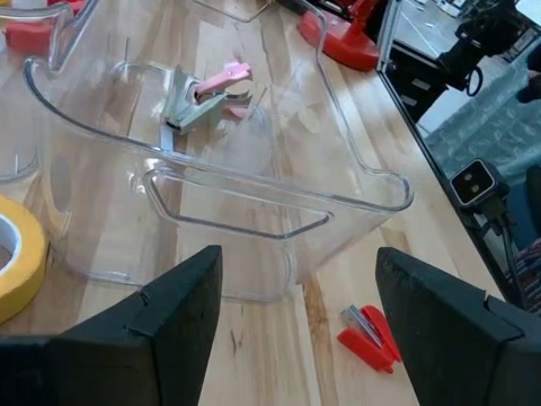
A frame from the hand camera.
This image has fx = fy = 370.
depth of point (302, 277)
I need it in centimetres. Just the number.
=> 26.4
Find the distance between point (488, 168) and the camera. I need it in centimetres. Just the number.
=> 46.9
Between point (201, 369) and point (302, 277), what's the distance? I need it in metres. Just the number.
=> 0.184
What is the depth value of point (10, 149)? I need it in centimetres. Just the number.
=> 23.9
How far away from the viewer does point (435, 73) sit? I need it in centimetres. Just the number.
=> 78.2
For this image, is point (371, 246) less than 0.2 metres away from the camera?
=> No.
